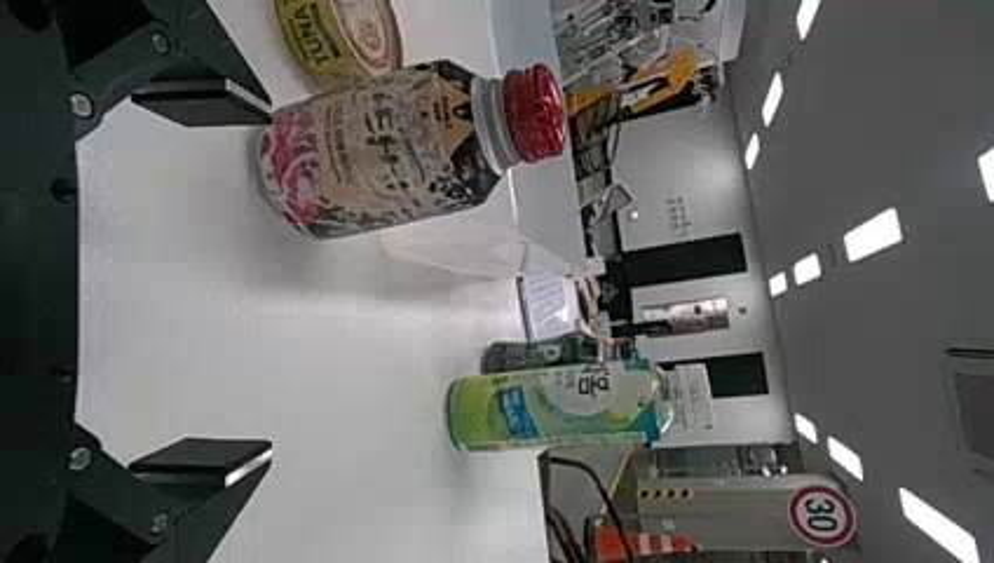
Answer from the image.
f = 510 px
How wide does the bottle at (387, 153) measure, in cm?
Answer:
6.1 cm.
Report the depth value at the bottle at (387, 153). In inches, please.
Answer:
8.0 in.
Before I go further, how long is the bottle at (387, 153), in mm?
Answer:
135 mm.
